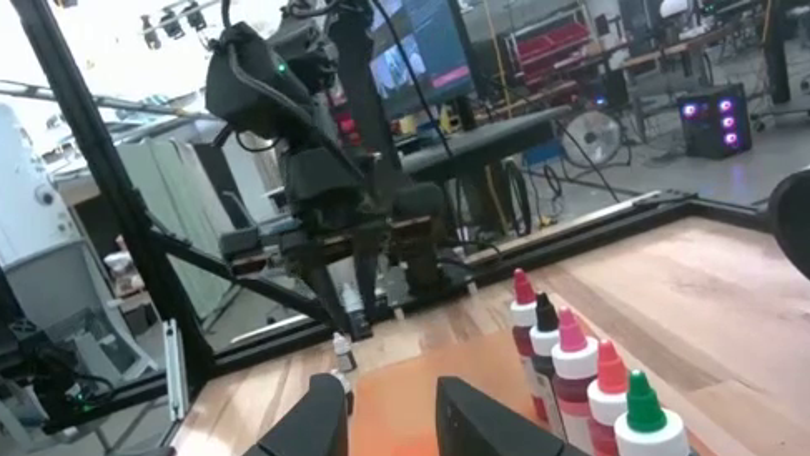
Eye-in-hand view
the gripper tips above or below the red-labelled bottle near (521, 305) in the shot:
Below.
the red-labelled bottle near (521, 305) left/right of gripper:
Right.
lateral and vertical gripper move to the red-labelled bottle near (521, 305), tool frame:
Right: 12 centimetres; down: 9 centimetres.
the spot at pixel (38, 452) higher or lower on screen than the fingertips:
Lower.
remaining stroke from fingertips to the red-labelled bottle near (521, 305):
28 centimetres.
